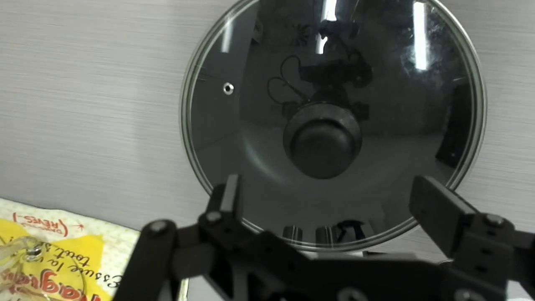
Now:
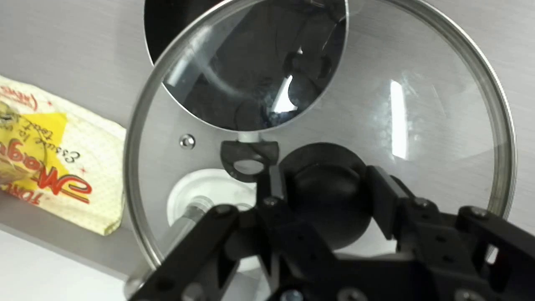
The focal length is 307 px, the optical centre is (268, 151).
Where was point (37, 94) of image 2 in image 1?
[66, 218]
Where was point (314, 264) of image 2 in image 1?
on the gripper
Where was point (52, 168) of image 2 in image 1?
[94, 295]
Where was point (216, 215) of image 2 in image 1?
on the gripper
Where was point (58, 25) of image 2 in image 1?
[81, 141]
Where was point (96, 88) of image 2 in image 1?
[132, 202]
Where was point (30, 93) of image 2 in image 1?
[58, 219]
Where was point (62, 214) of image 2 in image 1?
out of view
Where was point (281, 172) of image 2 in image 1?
moved
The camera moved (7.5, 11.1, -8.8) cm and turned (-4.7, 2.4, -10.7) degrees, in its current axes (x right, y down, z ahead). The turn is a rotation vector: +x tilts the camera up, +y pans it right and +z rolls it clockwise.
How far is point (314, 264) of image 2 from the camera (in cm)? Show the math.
Match in image 1: it moves with the camera, so can't triangulate
Depth ≈ 8.5 cm
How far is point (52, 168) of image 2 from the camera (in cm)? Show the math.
Match in image 1: (94, 295)
Lens distortion: small
With the camera's turn undone = (94, 295) rotated by (4.7, -2.4, 10.7) degrees = (61, 234)
Shift in y = 234 − 168 = 66 px
Pixels from centre = 234 − 151 = 83 px
Depth = (focal length × move down − pixels from centre × move ahead) ÷ shift = (307 × 11.1 − 83 × (-8.8)) ÷ 66 = (3407.7 − (-730.4)) ÷ 66 = 4138.1 ÷ 66 = 62.7 cm
